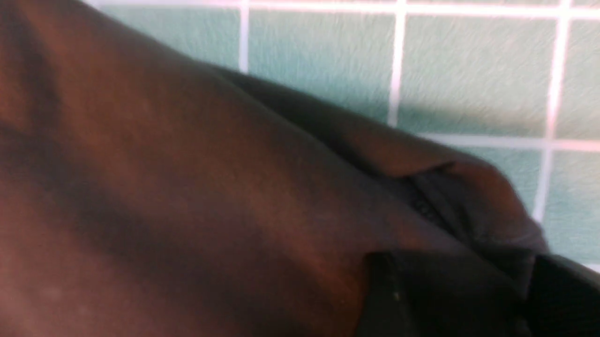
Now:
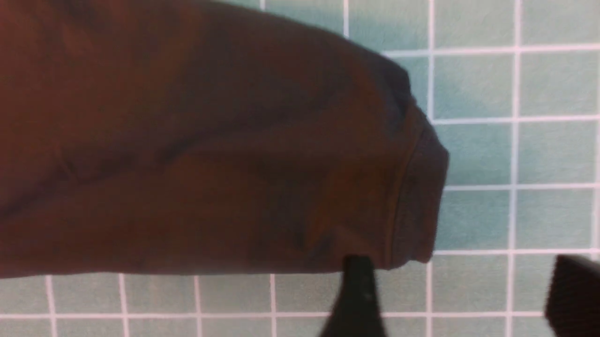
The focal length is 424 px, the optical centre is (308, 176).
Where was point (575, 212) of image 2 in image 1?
out of view
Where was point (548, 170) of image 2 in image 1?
out of view
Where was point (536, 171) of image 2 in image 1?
out of view
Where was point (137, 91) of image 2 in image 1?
out of view
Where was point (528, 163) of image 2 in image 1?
out of view
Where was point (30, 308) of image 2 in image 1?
out of view
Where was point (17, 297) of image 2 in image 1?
out of view
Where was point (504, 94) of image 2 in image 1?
out of view
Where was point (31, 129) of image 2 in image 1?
out of view
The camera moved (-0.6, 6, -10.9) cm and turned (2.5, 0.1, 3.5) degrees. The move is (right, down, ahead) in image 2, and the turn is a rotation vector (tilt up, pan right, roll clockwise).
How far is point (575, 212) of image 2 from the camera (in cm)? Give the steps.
Same point in image 1: out of view, so can't triangulate
Estimated depth ≈ 24.6 cm
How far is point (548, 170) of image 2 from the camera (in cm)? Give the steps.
Same point in image 1: out of view, so can't triangulate
Estimated depth ≈ 24.4 cm
